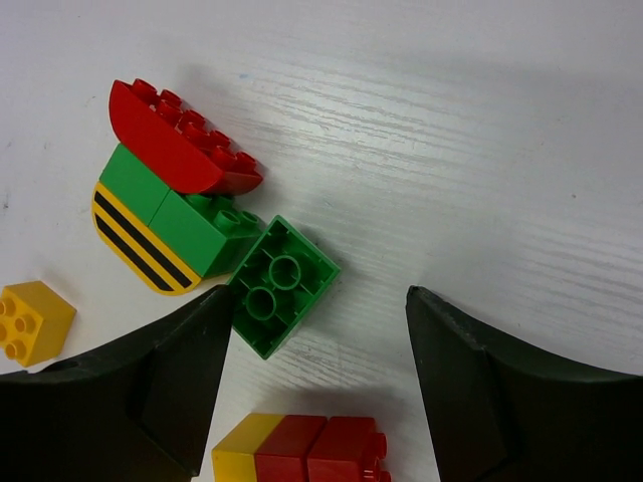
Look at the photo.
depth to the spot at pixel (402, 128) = 0.154 m
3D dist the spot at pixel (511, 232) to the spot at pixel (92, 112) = 0.206 m
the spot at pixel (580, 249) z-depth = 0.136 m
